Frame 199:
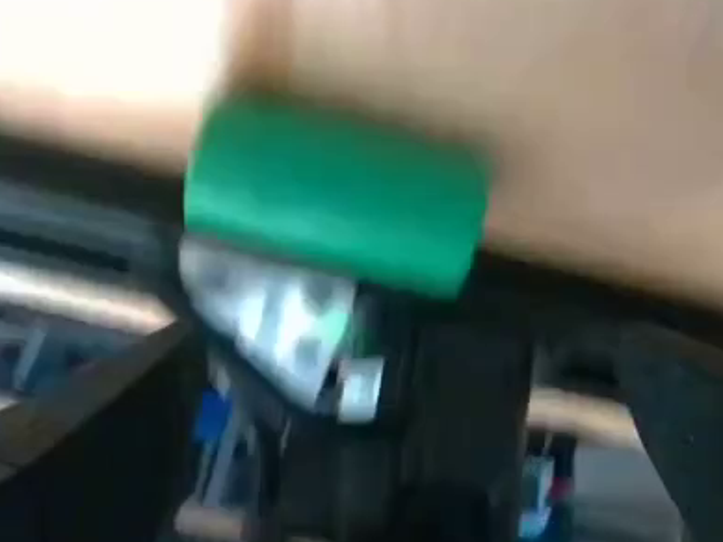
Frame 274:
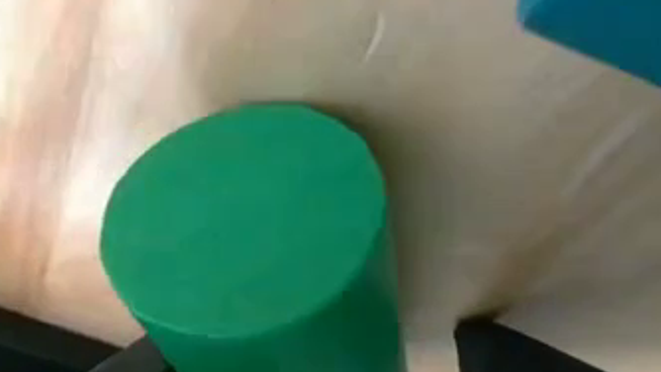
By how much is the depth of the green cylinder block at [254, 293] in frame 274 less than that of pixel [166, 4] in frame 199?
0.056 m
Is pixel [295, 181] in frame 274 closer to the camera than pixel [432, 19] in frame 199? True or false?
True
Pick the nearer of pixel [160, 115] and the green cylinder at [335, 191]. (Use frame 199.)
The green cylinder at [335, 191]
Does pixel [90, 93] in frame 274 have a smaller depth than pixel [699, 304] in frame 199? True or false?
True
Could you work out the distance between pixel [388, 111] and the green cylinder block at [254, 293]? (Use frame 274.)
0.024 m
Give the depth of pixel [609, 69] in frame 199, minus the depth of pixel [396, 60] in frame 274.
0.043 m
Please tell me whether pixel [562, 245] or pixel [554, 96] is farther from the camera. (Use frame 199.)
Pixel [562, 245]
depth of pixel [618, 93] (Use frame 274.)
0.065 m
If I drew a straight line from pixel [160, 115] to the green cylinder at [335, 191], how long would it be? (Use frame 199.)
0.054 m
